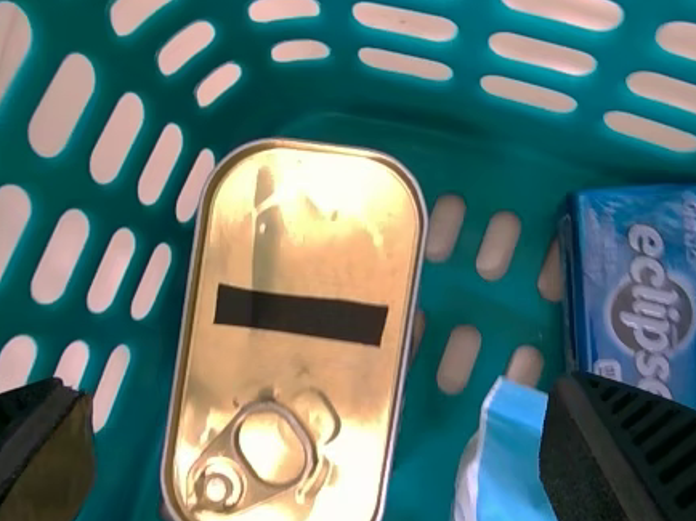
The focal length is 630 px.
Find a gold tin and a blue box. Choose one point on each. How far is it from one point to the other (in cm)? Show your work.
Gold tin: pixel (308, 246), depth ≈ 15.1 cm
Blue box: pixel (637, 252), depth ≈ 16.9 cm
Difference in the image plane ≈ 8.8 cm
Depth difference = 16.9 - 15.1 = 1.8 cm
Distance = √(difference in the image plane² + depth difference²) = √(8.8² + 1.8²) = 9.0 cm
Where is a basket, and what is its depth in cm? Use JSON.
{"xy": [45, 113], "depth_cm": 12.4}
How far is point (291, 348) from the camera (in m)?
0.152
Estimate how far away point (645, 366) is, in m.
0.167
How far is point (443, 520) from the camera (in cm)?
19.6
